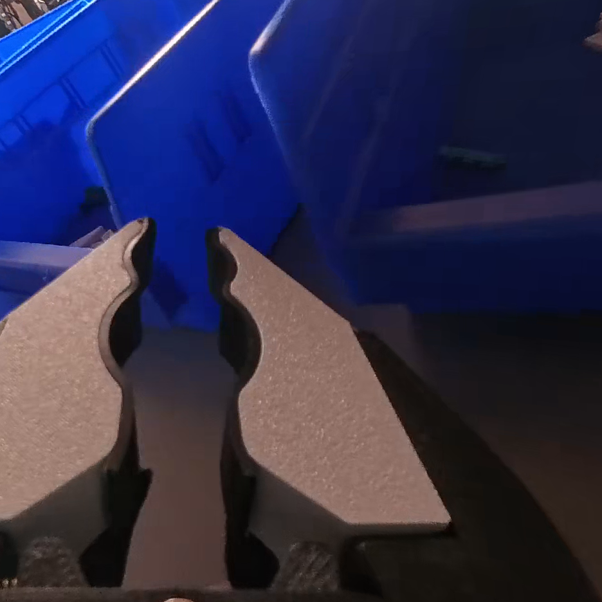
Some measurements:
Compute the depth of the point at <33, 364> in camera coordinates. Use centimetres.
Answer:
7.8 cm
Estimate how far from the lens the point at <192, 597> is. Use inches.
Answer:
2.1 in
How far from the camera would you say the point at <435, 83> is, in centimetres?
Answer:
24.6 cm
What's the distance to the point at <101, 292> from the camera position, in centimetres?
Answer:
9.7 cm
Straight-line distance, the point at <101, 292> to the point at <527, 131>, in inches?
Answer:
7.7 in
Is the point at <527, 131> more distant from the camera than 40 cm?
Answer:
no
